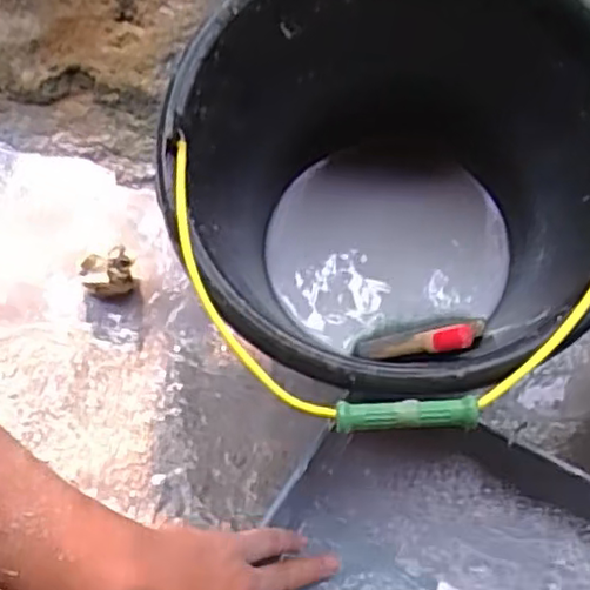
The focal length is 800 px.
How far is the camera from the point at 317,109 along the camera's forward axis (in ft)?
1.965

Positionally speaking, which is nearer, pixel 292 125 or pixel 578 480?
pixel 578 480

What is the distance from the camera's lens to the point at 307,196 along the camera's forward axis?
2.229 ft

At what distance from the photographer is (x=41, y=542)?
0.347m

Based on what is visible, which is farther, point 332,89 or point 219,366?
point 219,366

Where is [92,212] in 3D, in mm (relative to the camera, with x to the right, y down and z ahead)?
(-181, -72, 728)

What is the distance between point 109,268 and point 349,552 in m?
0.298

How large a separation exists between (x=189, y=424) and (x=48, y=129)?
0.321 m

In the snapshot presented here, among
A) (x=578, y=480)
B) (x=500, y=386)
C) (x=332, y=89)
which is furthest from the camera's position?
(x=332, y=89)

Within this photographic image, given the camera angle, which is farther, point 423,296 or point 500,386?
point 423,296

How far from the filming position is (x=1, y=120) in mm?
764

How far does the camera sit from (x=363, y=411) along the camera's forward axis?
44.0cm

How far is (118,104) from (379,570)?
47.0 cm

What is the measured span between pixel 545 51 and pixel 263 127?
194mm

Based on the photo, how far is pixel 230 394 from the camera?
0.632 m

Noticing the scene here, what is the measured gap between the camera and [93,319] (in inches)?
26.51

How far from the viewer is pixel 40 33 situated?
2.487ft

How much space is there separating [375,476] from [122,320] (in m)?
0.251

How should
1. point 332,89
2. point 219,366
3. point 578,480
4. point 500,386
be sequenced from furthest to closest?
1. point 219,366
2. point 332,89
3. point 578,480
4. point 500,386

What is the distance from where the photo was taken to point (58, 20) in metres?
0.765

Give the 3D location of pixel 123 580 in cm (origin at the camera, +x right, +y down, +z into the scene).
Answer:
(-8.1, 13.5, 36.7)

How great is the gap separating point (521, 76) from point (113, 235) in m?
0.359

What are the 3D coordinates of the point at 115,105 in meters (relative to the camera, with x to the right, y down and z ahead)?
(-0.162, -0.169, 0.746)
